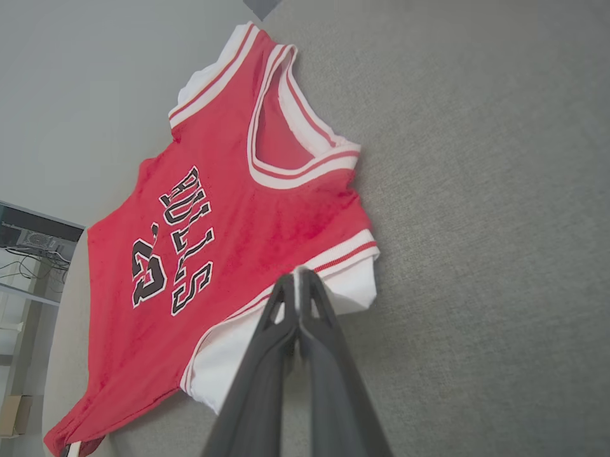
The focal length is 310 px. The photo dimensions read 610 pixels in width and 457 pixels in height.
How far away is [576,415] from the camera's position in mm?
113

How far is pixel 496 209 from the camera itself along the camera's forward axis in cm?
14.5

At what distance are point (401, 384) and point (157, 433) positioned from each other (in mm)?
257

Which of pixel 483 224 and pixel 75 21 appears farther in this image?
pixel 75 21

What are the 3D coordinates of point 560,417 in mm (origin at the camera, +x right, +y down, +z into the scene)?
(95, 71, 115)

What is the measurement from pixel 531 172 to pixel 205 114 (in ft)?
0.98

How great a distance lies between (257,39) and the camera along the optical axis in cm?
29.9

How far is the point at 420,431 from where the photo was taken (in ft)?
0.47

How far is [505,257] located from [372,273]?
6.1 centimetres

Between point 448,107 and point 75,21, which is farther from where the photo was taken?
point 75,21

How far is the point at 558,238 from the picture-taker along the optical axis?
12.8cm

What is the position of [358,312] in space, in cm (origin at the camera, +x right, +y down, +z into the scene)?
(3.0, 4.7, 17.6)

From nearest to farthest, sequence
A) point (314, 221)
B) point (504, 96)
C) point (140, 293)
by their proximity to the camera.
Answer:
1. point (504, 96)
2. point (314, 221)
3. point (140, 293)

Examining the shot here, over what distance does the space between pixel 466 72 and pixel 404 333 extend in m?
0.14

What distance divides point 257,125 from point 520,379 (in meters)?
0.24

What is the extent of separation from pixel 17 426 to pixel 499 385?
2.10m

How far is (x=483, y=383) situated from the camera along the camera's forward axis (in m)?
0.13

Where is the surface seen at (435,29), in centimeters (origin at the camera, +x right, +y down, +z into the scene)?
(7.9, -12.1, 18.8)

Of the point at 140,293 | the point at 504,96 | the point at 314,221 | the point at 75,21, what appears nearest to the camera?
the point at 504,96

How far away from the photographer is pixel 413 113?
0.601ft

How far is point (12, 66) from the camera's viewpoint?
22.23 inches

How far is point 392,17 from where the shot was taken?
0.21 m

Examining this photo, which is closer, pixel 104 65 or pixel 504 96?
pixel 504 96
